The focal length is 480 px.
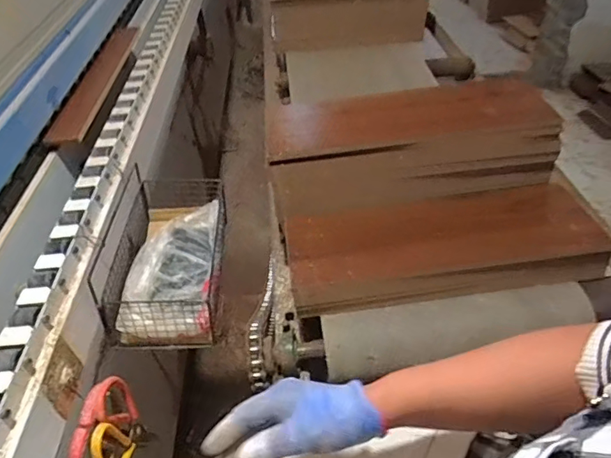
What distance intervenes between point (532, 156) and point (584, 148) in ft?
6.226

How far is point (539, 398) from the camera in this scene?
1.309ft

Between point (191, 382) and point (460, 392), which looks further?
point (191, 382)

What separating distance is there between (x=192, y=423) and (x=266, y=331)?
28.68 inches

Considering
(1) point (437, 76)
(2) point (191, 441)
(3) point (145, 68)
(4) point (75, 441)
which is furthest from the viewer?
(1) point (437, 76)

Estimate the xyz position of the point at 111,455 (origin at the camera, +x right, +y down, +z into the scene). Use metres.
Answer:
(-0.226, 0.263, 0.559)

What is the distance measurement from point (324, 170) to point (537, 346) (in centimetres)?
45.4

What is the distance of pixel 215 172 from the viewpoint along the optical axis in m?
2.270

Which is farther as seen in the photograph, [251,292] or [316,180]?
[251,292]

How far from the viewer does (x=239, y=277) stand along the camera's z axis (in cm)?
177.5

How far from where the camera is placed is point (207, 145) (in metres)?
2.154

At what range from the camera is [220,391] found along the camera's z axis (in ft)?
4.600

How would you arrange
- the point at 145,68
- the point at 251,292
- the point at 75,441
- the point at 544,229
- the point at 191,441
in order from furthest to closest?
the point at 251,292
the point at 191,441
the point at 145,68
the point at 544,229
the point at 75,441

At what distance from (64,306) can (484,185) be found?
0.665 metres

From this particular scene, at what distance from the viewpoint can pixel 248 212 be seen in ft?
6.687

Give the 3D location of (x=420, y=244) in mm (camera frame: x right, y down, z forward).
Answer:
(176, 24, 735)

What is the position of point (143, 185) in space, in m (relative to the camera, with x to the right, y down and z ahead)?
(-0.262, -0.070, 0.778)

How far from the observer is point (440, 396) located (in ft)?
1.312

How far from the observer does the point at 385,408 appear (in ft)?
1.295

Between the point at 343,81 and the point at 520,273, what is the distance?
3.144 feet

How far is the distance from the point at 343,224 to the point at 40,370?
1.560 ft

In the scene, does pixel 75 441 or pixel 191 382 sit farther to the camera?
pixel 191 382

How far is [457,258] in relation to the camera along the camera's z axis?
712 millimetres
